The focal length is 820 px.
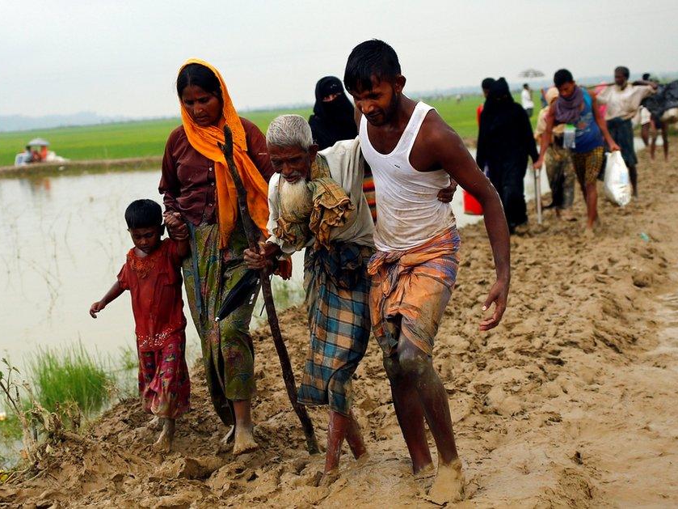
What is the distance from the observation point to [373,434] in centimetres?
410

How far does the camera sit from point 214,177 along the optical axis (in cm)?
370

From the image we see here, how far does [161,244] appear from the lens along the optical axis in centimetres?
398

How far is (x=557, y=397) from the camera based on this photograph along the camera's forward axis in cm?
424

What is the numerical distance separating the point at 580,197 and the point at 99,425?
9.13 m

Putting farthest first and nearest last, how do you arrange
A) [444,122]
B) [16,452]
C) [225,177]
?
[16,452], [225,177], [444,122]

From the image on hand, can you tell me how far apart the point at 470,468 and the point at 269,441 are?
110 centimetres

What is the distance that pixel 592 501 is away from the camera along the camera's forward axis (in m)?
3.03

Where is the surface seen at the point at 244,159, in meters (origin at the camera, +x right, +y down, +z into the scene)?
(-0.42, -0.42, 3.66)

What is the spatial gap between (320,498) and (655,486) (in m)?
1.28

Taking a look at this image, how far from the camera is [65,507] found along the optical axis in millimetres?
3435

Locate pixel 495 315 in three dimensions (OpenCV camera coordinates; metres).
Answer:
(0.56, 0.22, 2.93)

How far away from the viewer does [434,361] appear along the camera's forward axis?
16.5 feet

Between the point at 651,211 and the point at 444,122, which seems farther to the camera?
the point at 651,211

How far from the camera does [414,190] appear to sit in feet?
9.90

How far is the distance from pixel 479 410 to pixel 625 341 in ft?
4.74

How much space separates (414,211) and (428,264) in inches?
7.9

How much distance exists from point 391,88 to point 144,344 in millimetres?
1832

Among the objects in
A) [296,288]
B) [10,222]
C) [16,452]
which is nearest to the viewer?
[16,452]

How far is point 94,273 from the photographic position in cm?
958

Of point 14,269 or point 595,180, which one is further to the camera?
point 14,269

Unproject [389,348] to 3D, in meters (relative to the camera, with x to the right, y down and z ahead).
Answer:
(0.19, 0.34, 3.01)

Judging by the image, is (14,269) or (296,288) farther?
(14,269)
